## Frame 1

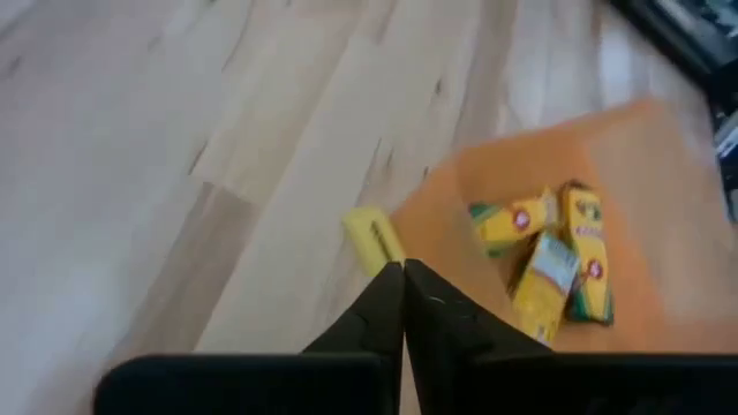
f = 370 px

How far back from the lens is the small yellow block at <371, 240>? 20.2 cm.
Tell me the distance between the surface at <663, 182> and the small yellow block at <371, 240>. 38.1 cm.
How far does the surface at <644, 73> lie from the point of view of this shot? 47.8 cm.
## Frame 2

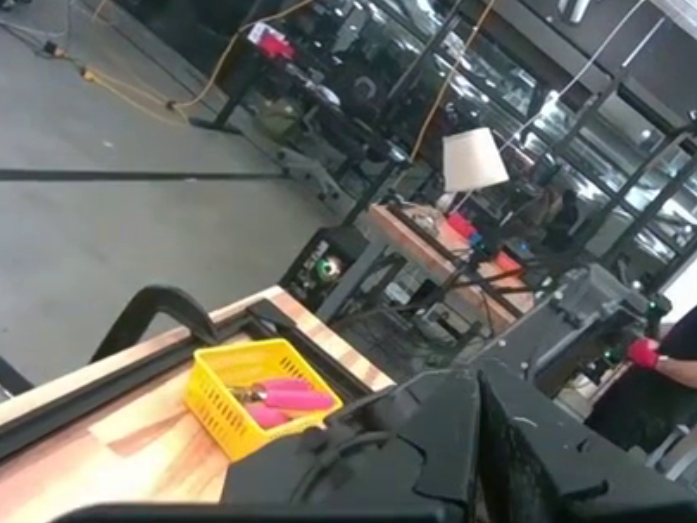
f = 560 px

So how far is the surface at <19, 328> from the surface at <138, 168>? 173.6 cm.
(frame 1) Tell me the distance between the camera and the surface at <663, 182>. 40.4 cm.
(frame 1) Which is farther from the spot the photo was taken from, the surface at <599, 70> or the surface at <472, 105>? The surface at <599, 70>.
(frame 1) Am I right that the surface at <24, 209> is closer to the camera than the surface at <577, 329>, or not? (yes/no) Yes.
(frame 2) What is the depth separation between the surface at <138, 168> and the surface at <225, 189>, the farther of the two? 62.4 cm.
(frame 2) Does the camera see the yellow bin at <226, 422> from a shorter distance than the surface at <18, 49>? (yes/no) Yes.
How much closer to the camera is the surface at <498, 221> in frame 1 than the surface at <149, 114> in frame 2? 419.4 cm.
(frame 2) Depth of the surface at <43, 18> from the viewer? 443.3 cm.
